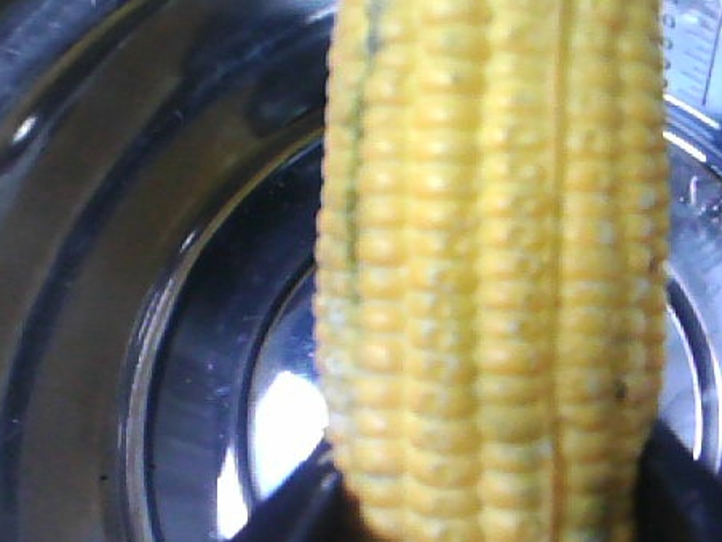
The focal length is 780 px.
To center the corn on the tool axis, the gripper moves 0.1 centimetres right and 4.2 centimetres up.
